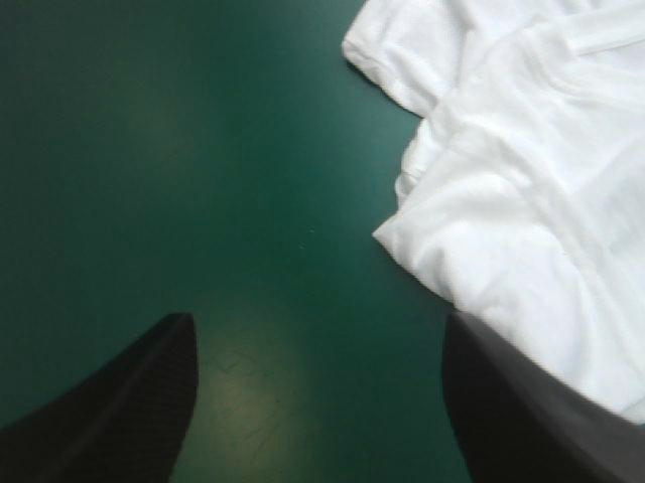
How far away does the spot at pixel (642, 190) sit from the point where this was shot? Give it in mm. Its depth is about 282mm.
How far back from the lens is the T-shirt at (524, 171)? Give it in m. Close to 0.295m.
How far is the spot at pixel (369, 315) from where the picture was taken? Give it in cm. 31.3cm, roughly.
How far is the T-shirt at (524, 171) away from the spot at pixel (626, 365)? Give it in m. Approximately 0.117m.
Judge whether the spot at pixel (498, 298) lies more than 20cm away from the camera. Yes.
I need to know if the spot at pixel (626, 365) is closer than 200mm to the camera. No.
